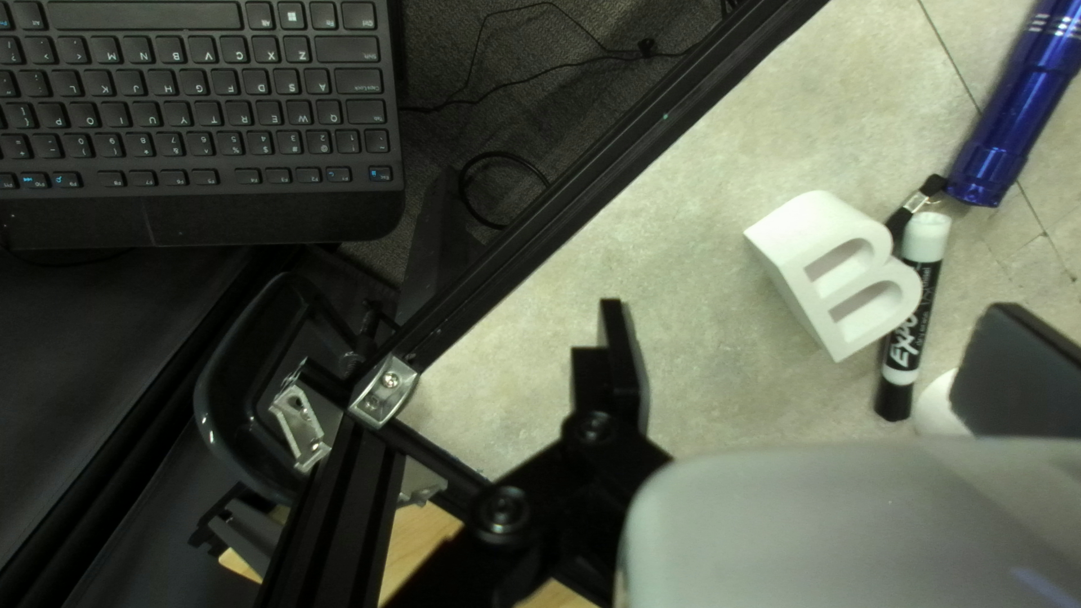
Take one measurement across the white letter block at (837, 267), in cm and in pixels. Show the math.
Actual span ≈ 7.5 cm
Edges: (792, 199), (883, 335)
Apparent span = sqrt((883 - 792)^2 + (335 - 199)^2) = 164 px
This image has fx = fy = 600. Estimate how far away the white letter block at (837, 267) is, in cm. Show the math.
Distance = focal length * actual span / apparent span = 600 * 7.5 / 164 = 27.4 cm
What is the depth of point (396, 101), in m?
0.40
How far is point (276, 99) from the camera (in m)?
0.40
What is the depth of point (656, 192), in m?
0.28
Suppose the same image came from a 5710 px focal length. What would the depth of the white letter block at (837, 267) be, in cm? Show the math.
Distance = focal length * actual span / apparent span = 5710 * 7.5 / 164 = 261.1 cm
